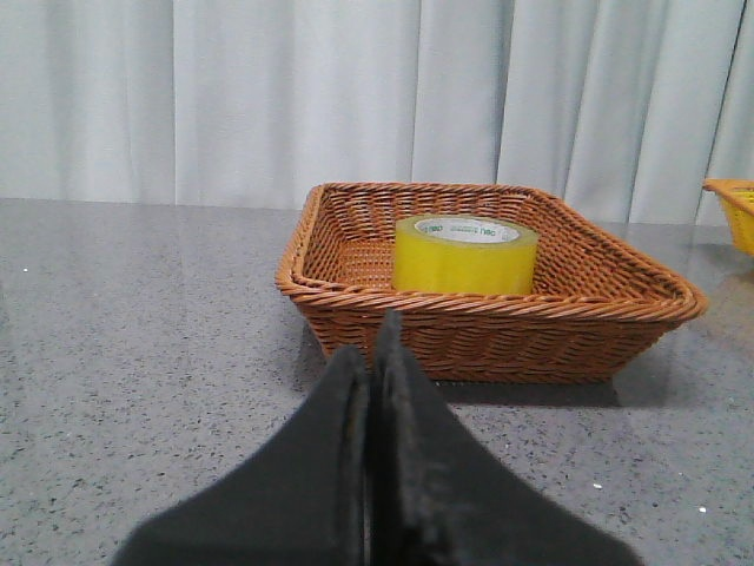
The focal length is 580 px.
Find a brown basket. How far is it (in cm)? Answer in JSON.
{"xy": [603, 301], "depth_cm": 30.7}
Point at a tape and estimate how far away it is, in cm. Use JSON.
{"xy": [445, 254], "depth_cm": 41.0}
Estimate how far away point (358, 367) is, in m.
0.104
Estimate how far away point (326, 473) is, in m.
0.068
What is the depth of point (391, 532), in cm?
7.1
